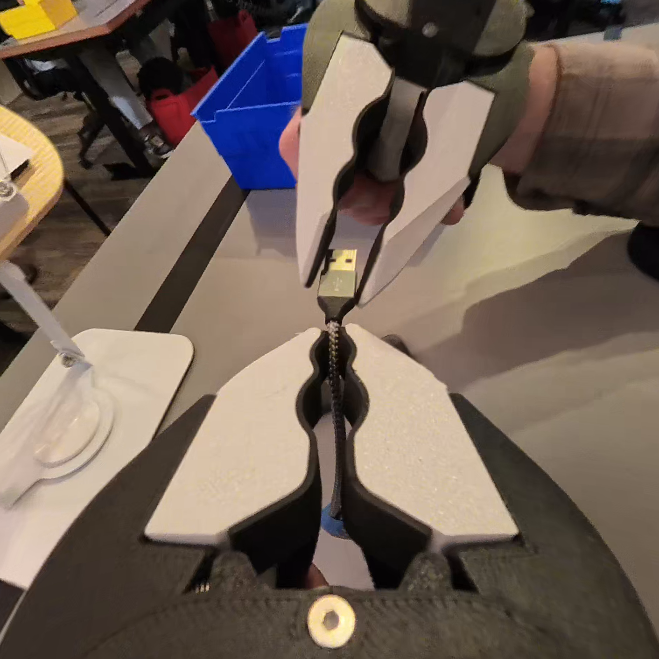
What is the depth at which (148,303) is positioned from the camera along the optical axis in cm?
42.7

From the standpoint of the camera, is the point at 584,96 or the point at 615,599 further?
the point at 584,96

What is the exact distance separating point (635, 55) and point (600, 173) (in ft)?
0.209

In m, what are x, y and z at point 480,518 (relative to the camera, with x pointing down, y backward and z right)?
(0.033, -0.062, 0.026)

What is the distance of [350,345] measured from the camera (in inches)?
4.46

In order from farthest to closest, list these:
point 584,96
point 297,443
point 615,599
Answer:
point 584,96, point 297,443, point 615,599

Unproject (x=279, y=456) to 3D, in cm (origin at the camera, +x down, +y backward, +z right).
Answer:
(2.7, -7.5, -1.0)

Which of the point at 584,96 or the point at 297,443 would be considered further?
the point at 584,96

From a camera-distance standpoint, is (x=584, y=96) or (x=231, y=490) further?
(x=584, y=96)

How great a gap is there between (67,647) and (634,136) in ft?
1.115

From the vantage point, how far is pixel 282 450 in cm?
7.7

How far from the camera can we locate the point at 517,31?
16.5 cm

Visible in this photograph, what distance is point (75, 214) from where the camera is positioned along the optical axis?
2.373 metres

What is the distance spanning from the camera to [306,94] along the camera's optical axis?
153 mm

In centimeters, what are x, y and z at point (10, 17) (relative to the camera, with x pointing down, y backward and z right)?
(-149.4, -198.3, -154.8)

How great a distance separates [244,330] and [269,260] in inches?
3.78

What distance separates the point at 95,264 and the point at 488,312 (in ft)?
1.572

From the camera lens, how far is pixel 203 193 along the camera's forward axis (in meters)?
0.542

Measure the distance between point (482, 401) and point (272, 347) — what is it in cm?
18.6

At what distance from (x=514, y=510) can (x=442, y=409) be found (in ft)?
0.091

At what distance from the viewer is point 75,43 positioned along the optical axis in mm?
1916

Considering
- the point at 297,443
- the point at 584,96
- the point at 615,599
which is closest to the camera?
the point at 615,599

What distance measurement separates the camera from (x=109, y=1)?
2.009m
